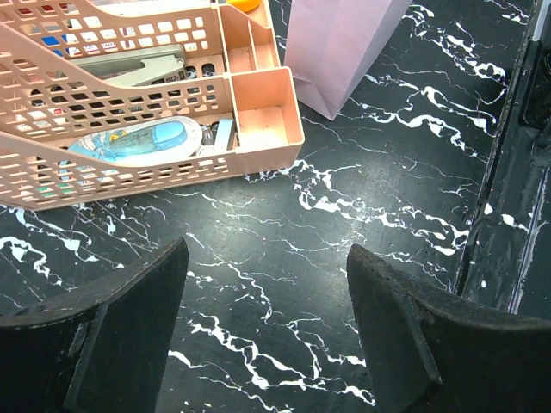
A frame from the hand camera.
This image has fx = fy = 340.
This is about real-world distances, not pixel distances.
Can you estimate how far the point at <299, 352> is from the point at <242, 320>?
Approximately 7.5 cm
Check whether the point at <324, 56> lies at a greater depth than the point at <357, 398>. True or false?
False
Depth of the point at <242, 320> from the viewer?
Approximately 39.0 cm
